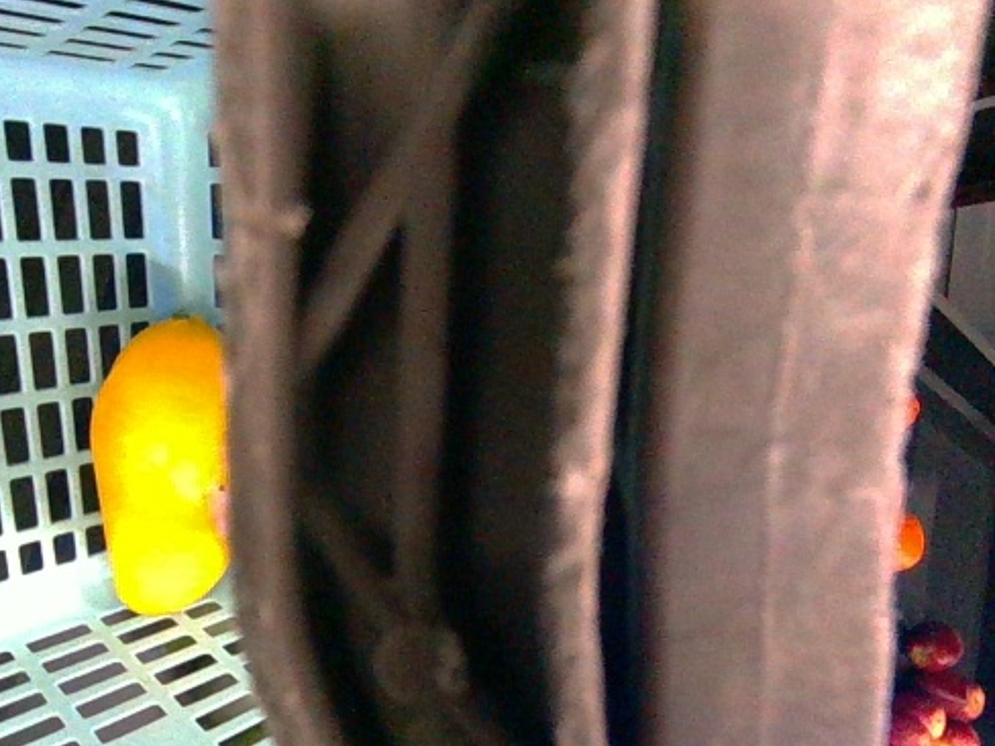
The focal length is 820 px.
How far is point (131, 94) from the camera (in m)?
0.286
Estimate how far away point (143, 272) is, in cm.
31.0
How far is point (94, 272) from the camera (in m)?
0.300
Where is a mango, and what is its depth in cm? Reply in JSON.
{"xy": [162, 467], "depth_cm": 27.9}
